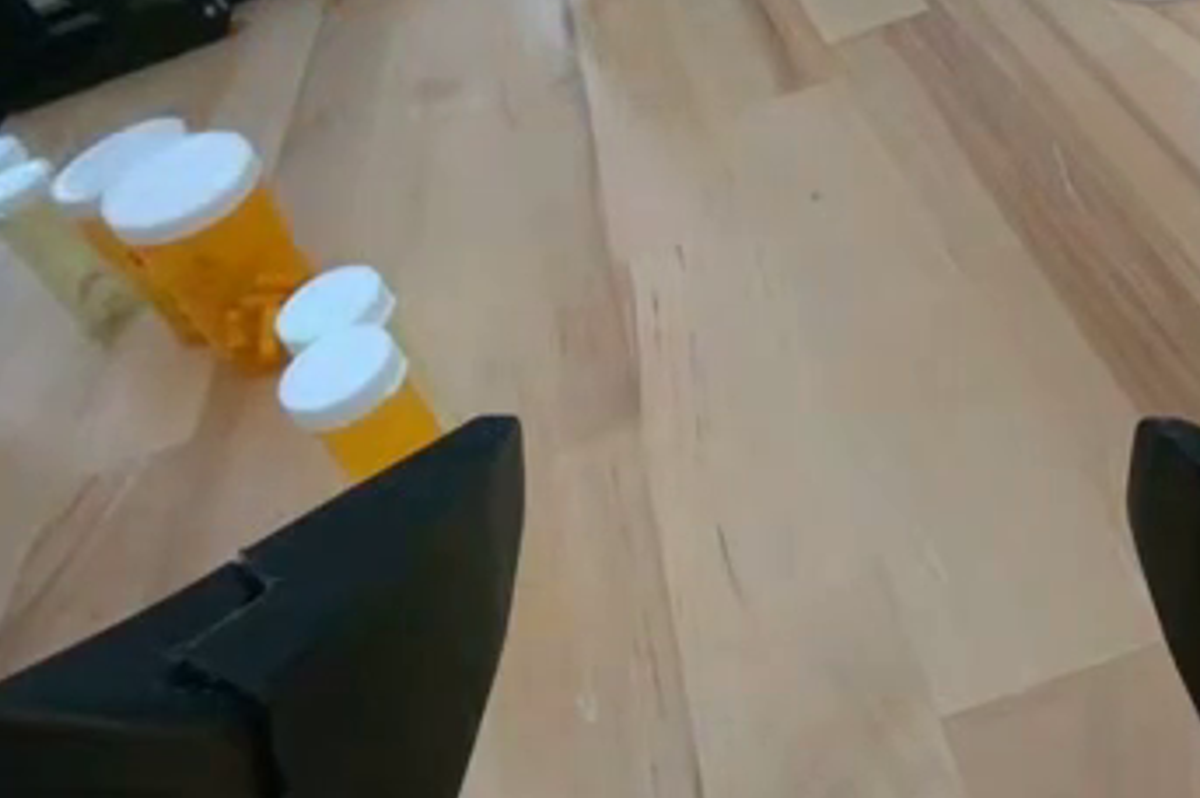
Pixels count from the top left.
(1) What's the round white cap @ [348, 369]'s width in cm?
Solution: 2.5
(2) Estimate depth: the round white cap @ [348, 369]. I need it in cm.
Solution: 24.3
